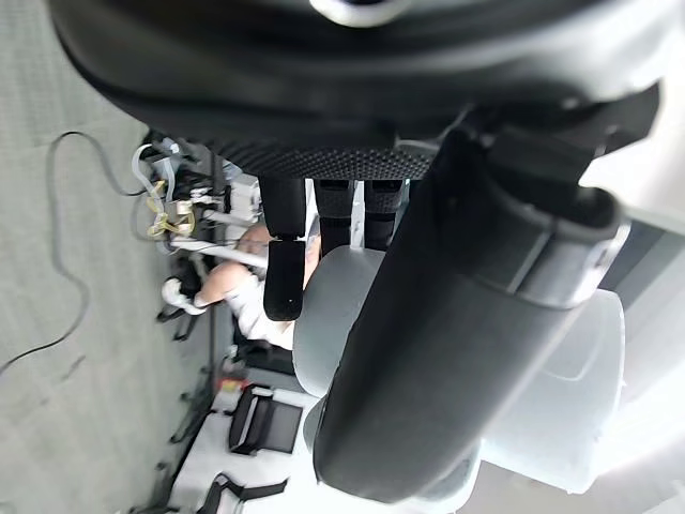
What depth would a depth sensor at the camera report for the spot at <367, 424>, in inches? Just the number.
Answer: 2.5
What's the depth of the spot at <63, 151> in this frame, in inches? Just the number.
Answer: 37.8
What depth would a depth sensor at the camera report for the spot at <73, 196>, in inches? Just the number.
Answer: 40.8
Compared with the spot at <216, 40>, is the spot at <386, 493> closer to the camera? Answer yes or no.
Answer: no
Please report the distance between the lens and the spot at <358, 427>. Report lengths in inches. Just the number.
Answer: 2.6
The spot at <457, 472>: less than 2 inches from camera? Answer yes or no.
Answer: no
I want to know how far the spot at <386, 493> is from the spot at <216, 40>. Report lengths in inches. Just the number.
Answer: 3.6
